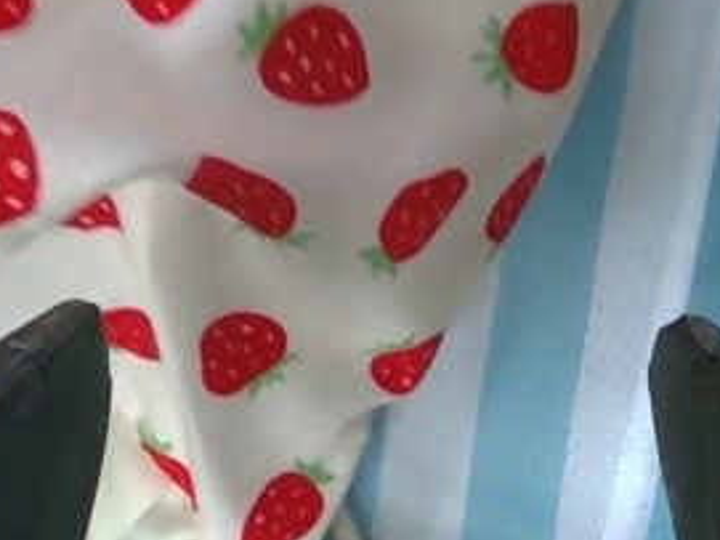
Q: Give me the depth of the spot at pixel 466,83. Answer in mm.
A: 176 mm.
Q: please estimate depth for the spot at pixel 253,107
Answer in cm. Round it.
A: 17 cm.
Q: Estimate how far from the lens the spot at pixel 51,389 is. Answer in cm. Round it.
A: 13 cm.
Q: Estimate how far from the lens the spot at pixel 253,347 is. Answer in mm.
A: 191 mm.
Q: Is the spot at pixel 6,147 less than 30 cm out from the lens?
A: Yes.
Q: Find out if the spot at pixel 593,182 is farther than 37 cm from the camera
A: No.
